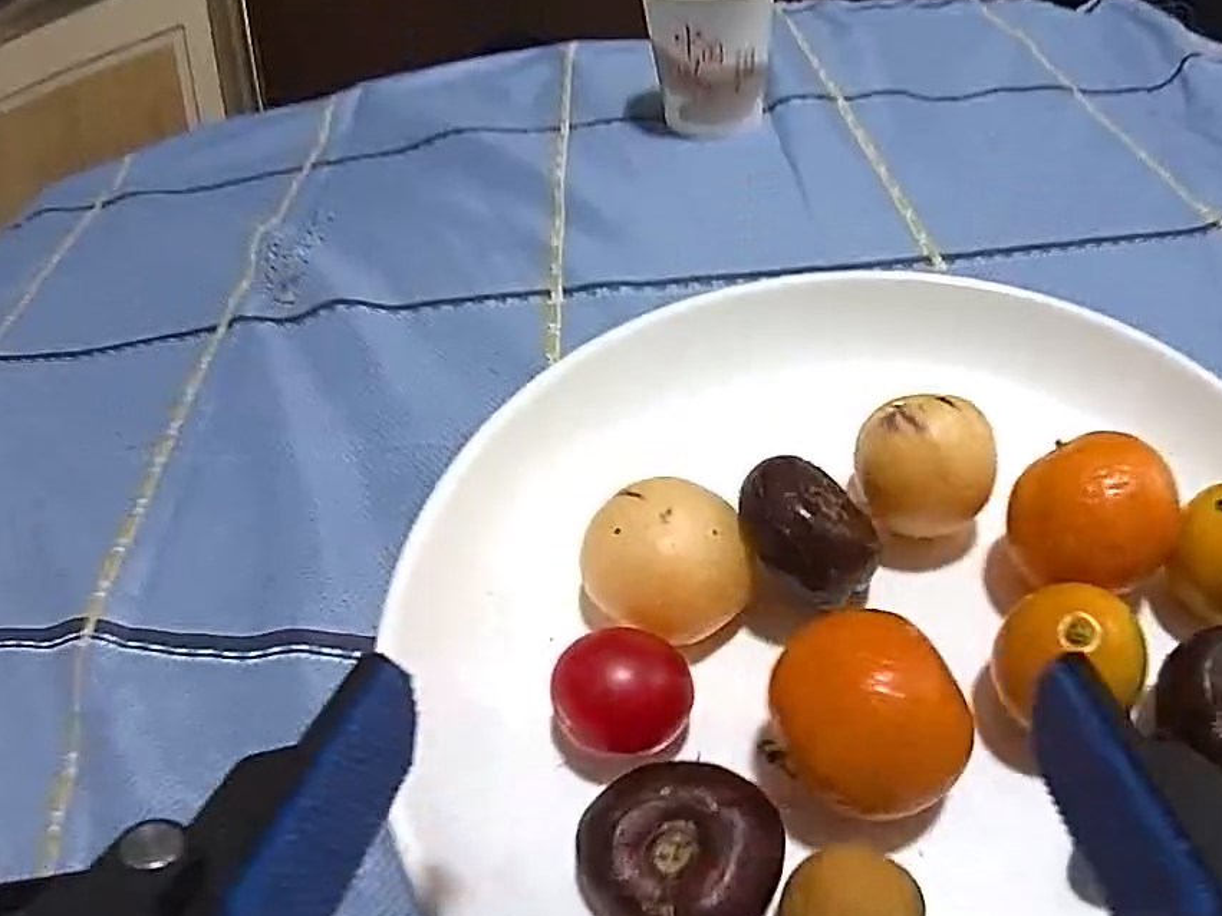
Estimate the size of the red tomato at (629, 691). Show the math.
Actual span ≈ 3.2 cm
Opposite edges: (550, 691), (694, 691)
Apparent span = 694 - 550 = 144 px
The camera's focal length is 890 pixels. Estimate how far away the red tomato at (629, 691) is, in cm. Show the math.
Distance from the camera = focal length × actual span / apparent span = 890 × 3.2 / 144 = 19.8 cm
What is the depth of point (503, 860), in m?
0.165
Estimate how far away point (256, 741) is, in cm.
20.7
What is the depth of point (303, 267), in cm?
37.4
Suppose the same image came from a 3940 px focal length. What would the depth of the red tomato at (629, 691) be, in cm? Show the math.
Distance from the camera = focal length × actual span / apparent span = 3940 × 3.2 / 144 = 87.6 cm
